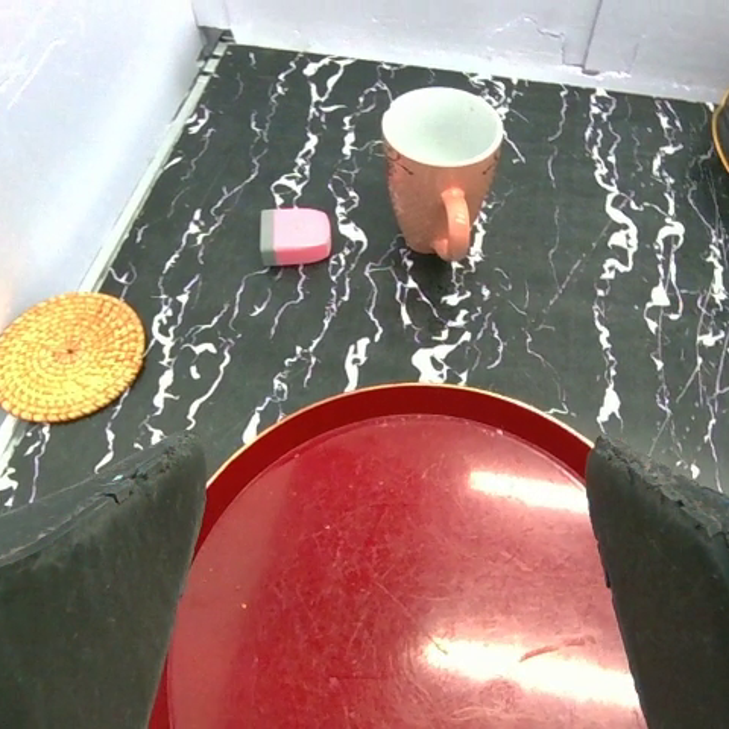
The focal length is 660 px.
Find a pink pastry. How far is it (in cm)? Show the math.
Pixel: (295, 236)
Opposite edges: (260, 236), (331, 236)
Size in pixels = 331 - 260 = 71 px
True size ≈ 5.4 cm
Depth = focal length × true size / size in pixels = 660 × 5.4 / 71 = 50.2 cm
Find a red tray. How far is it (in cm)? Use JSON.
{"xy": [410, 593], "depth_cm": 37.7}
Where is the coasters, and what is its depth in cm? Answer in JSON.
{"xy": [66, 356], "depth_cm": 45.3}
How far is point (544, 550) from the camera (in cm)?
39.1
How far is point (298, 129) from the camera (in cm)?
59.4
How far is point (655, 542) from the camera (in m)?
0.108
